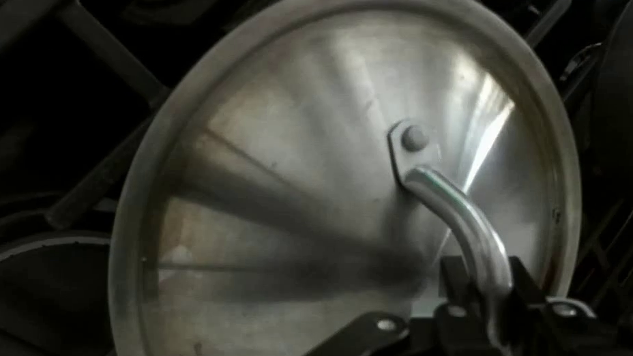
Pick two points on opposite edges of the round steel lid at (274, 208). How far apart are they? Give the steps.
Real span ~ 16.6 cm
Opposite edges: (109, 277), (555, 92)
Span in the image = sqrt((555 - 109)**2 + (277 - 92)**2) = 483 px
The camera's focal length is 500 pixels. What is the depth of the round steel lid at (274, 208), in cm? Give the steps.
Distance = focal length * real span / span in the image = 500 * 16.6 / 483 = 17.2 cm
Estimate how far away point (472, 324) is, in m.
0.12
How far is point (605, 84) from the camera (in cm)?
30.9
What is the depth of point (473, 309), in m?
0.13
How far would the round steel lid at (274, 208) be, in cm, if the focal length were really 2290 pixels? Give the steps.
Distance = focal length * real span / span in the image = 2290 * 16.6 / 483 = 78.7 cm
